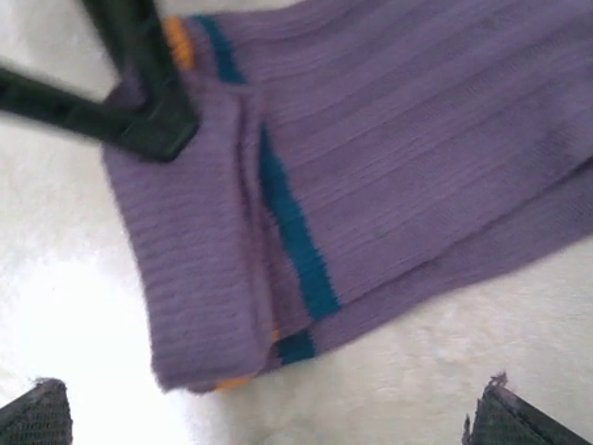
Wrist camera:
Range to the point at column 473, row 266? Report lengths in inches. Number only.

6.0

whats closer to the camera the point at column 378, row 102 or the point at column 195, row 155

point at column 195, row 155

For the point at column 162, row 224 and the point at column 483, row 416, which is farther from the camera?

point at column 162, row 224

Could you work out the distance between the point at column 317, row 325 and the point at column 378, row 102? Report lengths in inches. Number only.

2.9

For this photo, is the point at column 177, row 380 or the point at column 317, row 325 closer to the camera?

point at column 177, row 380

Can you estimate how far the point at column 162, row 224 is from the point at column 473, row 266? Report lengths in inches. Number only.

3.5

